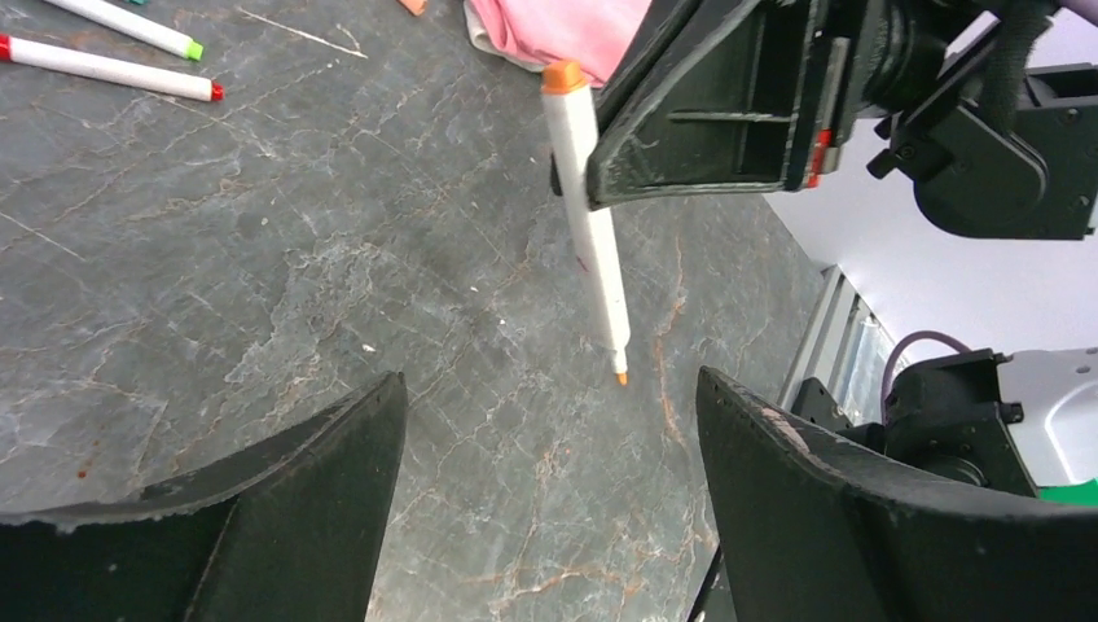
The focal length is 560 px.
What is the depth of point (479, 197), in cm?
34.5
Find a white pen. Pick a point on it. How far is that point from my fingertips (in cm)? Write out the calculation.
Where the fingertips would meet: at (550, 383), depth ≈ 14.9 cm
White pen: at (566, 90), depth ≈ 14.6 cm
Ahead = object depth − fingertip depth = 14.6 − 14.9 = -0.3 cm
Right of the fingertips ≈ 0.4 cm
Down from the fingertips ≈ -7.7 cm
Distance = √(ahead² + right² + down²) = √((-0.3)² + 0.4² + (-7.7)²) = 7.7 cm
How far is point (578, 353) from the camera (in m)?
0.342
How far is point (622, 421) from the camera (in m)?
0.340
